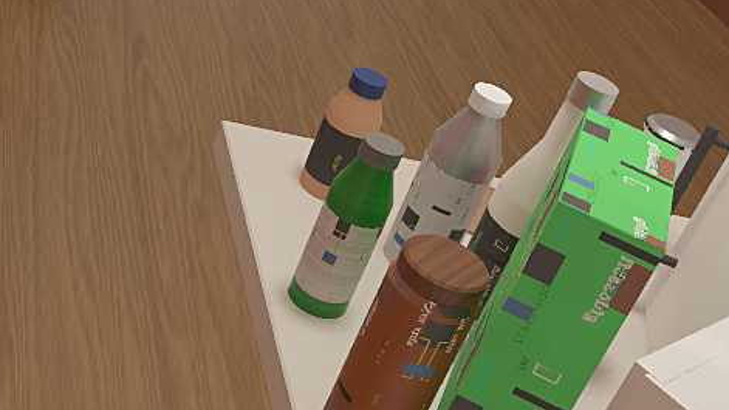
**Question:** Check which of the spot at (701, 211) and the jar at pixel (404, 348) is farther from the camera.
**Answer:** The spot at (701, 211)

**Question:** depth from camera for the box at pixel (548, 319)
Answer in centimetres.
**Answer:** Around 73.3 cm

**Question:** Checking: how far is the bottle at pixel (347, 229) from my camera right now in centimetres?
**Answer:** Around 89.5 cm

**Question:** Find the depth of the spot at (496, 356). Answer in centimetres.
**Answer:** Around 75.3 cm

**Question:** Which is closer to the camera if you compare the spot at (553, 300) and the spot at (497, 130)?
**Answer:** The spot at (553, 300)

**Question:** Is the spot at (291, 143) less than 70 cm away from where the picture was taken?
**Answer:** No

